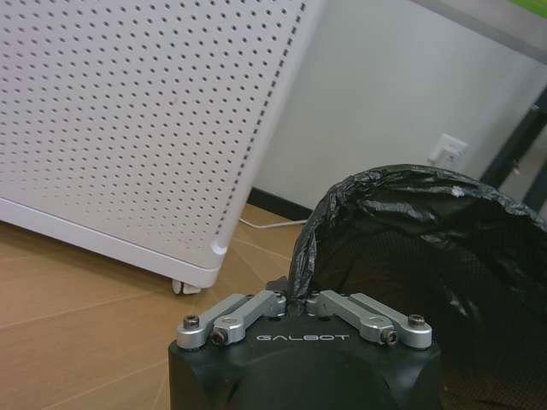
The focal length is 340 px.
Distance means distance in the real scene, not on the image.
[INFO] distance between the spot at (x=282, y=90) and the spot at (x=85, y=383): 47.2 centimeters.
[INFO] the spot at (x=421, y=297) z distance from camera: 26.5 centimeters.
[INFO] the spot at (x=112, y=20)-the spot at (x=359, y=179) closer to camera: The spot at (x=359, y=179).
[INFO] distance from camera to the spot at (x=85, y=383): 44.1 centimeters.
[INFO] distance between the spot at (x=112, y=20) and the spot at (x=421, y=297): 47.3 centimeters.
